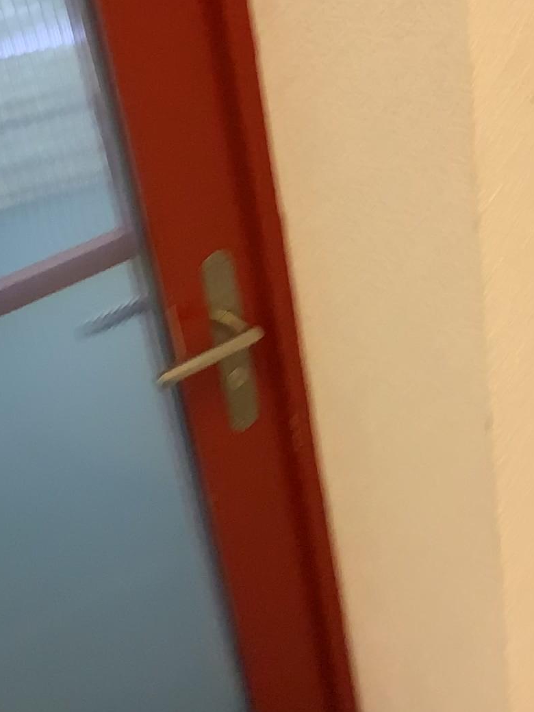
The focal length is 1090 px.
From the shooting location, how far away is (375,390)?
1134 millimetres

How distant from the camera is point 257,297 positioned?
1.20 meters

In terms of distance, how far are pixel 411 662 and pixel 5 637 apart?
48 cm

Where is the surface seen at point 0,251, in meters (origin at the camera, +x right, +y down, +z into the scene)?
(-0.37, -0.14, 1.49)

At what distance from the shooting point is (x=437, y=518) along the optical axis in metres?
1.14

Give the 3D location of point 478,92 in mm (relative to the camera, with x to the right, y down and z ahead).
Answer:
(161, -201, 820)

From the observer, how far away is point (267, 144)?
3.61 feet

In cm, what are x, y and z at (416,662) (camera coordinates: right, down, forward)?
(18, 37, 134)

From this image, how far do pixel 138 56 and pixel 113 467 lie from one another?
480 mm

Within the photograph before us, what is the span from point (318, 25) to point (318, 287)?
0.98ft

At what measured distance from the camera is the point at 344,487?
1318 mm

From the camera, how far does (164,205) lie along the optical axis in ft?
3.55

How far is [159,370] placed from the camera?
1184 millimetres

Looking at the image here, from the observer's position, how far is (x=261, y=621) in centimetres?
144

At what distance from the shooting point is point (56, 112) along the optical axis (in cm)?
211
